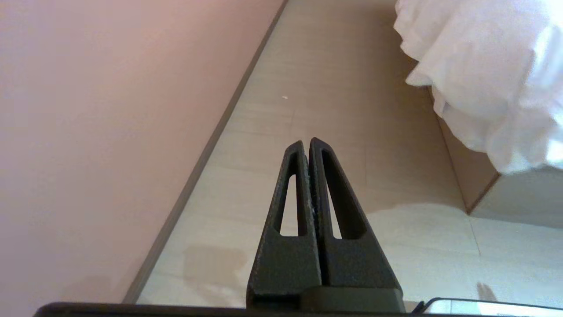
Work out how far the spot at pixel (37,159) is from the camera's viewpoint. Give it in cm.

~43.2 centimeters

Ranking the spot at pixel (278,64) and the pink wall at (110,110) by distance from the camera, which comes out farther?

The spot at pixel (278,64)

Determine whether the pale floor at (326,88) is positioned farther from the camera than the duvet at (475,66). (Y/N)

Y

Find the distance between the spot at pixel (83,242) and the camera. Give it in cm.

~54.0 centimeters

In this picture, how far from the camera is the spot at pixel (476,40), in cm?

~48.7 centimeters

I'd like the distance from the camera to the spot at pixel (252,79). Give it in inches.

~55.0 inches

